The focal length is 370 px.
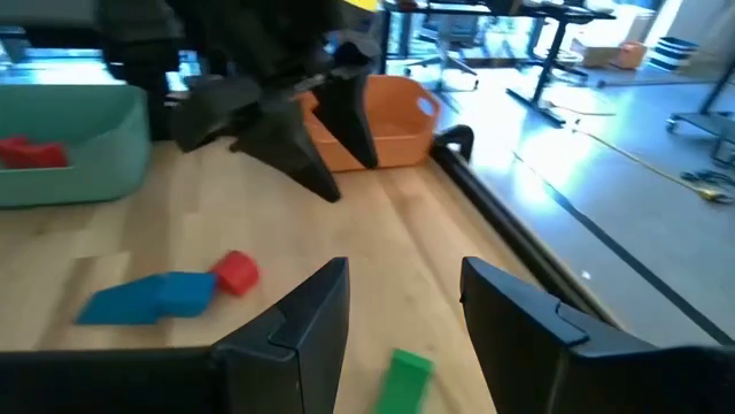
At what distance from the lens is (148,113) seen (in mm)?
478

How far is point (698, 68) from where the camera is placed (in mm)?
3931

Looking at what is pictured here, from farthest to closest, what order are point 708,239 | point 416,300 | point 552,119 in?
1. point 552,119
2. point 708,239
3. point 416,300

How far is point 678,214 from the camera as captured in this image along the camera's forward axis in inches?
80.40

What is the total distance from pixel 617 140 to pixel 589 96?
0.930 meters

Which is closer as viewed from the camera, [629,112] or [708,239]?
[708,239]

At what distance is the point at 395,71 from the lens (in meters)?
3.327

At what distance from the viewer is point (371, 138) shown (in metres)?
0.302

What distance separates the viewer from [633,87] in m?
3.764

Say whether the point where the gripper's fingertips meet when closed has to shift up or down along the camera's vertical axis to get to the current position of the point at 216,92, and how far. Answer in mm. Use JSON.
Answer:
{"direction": "up", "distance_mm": 77}

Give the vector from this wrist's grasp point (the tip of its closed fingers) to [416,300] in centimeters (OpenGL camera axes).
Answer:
(2.6, -6.1, -21.7)

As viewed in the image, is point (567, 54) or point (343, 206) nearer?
point (343, 206)

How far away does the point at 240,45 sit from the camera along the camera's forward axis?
0.766ft

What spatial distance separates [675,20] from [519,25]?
201.6 centimetres

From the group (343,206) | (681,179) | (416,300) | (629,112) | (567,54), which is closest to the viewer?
(416,300)

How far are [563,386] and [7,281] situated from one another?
1.357 ft

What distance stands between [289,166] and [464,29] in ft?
11.073

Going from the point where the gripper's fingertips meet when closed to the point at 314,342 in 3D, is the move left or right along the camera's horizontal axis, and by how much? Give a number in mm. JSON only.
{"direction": "left", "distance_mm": 22}

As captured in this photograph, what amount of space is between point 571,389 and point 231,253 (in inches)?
12.17

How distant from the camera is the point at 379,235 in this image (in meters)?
0.390

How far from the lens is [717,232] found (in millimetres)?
1933

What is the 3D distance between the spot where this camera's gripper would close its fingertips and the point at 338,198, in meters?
0.160

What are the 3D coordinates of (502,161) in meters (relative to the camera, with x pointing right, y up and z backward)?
(0.806, 0.299, -2.354)

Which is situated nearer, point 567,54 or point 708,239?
point 708,239

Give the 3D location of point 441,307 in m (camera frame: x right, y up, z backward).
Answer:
(0.058, -0.085, -0.322)

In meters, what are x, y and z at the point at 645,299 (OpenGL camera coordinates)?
(1.114, -0.371, -1.520)

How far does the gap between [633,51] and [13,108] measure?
5.009 metres
